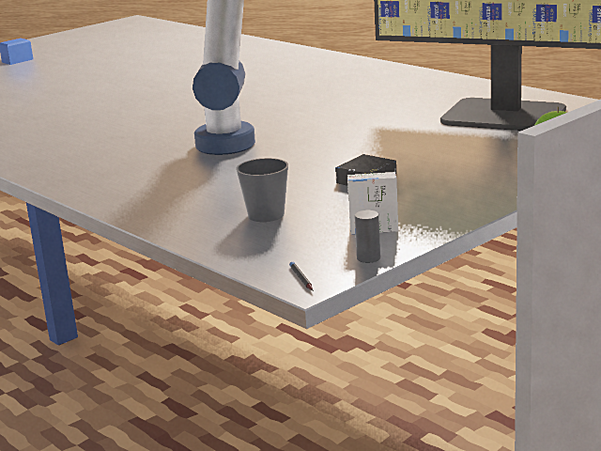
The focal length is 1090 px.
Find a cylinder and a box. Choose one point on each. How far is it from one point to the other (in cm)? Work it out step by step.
Cylinder: at (367, 236), depth ≈ 153.8 cm
Box: at (374, 197), depth ≈ 163.1 cm
Difference in the image plane ≈ 5.9 cm
Depth difference = 163.1 − 153.8 = 9.3 cm
Distance = √(difference in the image plane² + depth difference²) = √(5.9² + 9.3²) = 11.0 cm
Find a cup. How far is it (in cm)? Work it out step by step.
Position in the image: (264, 188)
Edges: (241, 189), (285, 189)
Size in the image = 285 − 241 = 44 px
Actual size ≈ 6.9 cm
Depth = focal length × actual size / size in the image = 1090 × 6.9 / 44 = 170.9 cm
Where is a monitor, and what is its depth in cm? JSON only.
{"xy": [505, 40], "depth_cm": 209.9}
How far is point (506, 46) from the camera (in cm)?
211.2
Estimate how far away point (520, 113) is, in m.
2.138
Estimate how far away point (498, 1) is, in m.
2.076
